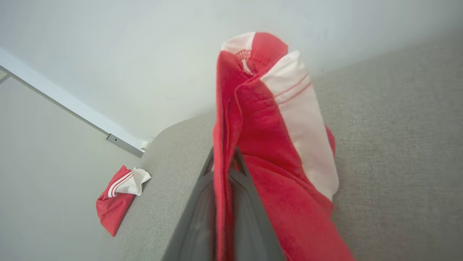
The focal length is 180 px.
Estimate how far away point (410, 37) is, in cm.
32.7
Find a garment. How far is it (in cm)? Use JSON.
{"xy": [114, 199], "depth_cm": 41.4}
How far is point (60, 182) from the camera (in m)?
0.80
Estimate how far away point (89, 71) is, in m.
0.70
